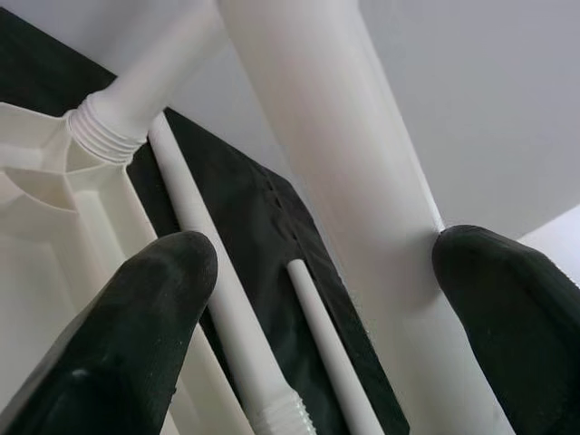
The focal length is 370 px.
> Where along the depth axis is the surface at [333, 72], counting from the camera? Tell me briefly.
About 98 mm from the camera.
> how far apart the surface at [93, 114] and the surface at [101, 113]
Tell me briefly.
Close to 4 mm.
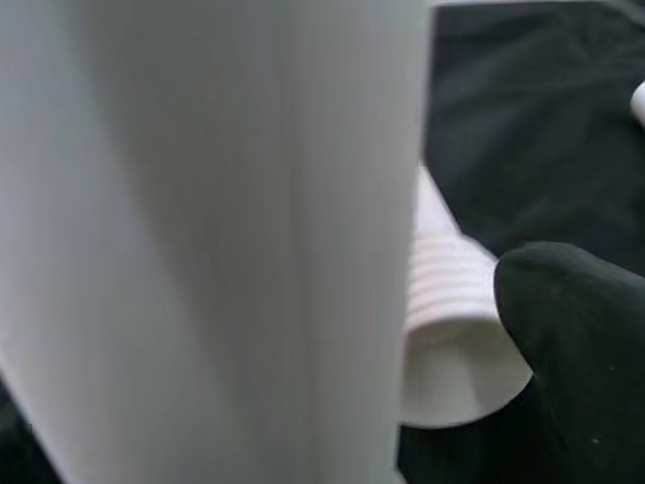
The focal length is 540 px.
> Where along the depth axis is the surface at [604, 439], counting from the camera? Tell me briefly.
About 69 mm from the camera.
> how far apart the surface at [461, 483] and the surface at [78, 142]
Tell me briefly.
Close to 145 mm.
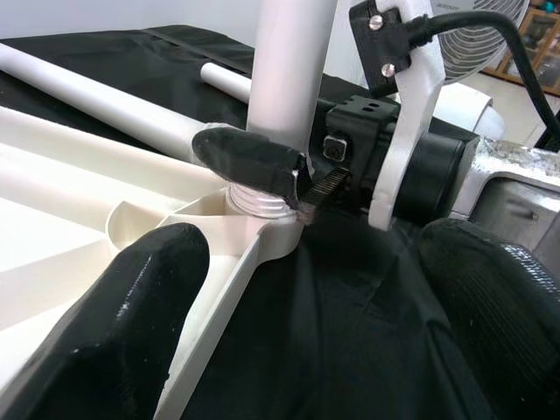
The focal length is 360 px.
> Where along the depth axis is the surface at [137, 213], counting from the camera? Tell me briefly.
About 206 mm from the camera.
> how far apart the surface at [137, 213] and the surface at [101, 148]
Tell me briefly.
Close to 62 mm.
